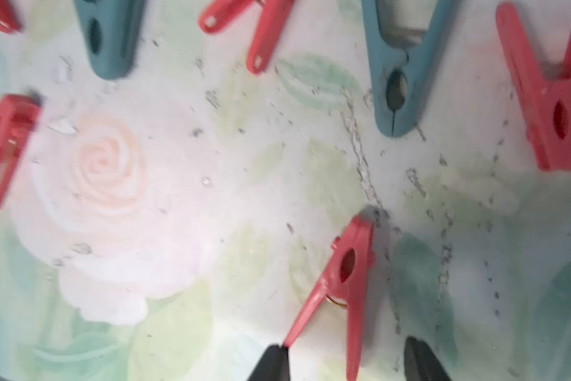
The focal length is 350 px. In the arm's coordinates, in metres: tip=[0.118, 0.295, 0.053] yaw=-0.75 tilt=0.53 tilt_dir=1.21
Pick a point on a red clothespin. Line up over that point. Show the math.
Red clothespin: pixel (347, 282)
Spot straight below the gripper: (360, 305)
Offset right in the picture ≈ -0.005 m
Offset up in the picture ≈ 0.008 m
Picture right, in the arm's axes = (cos(yaw), sin(yaw)) = (cos(-0.75), sin(-0.75)) = (0.732, -0.682)
Picture up, in the arm's axes = (-sin(yaw), cos(yaw)) = (0.682, 0.732)
Move = offset right × picture right + offset up × picture up = -0.005 × (0.732, -0.682) + 0.008 × (0.682, 0.732) = (0.002, 0.009) m
Goal = tip + move = (0.118, 0.295) + (0.002, 0.009) = (0.120, 0.304) m
Length of the move = √(0.002² + 0.009²) = 0.009 m
Lined up before moving (within 0.02 m)? 0.009 < 0.02, so yes
